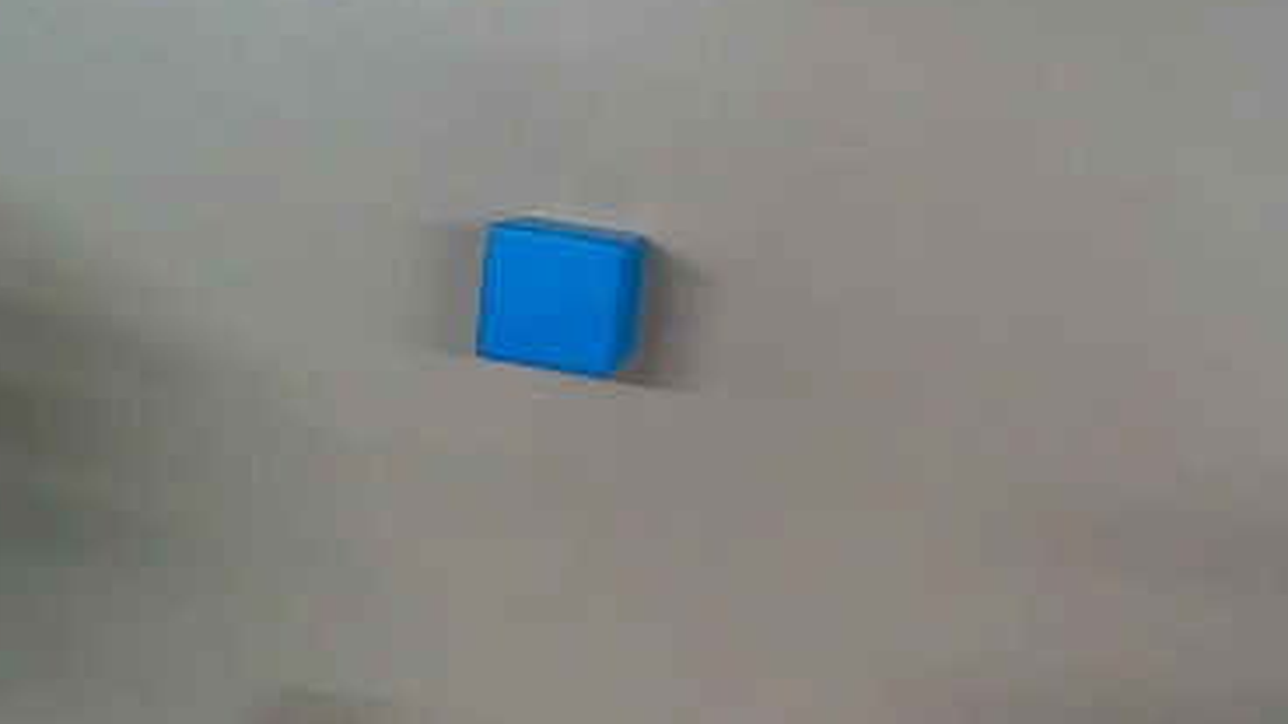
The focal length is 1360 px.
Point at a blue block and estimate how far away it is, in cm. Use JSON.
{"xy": [565, 281], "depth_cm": 48.4}
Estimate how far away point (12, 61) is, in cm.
51.6
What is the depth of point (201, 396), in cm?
54.8
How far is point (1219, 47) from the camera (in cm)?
51.2
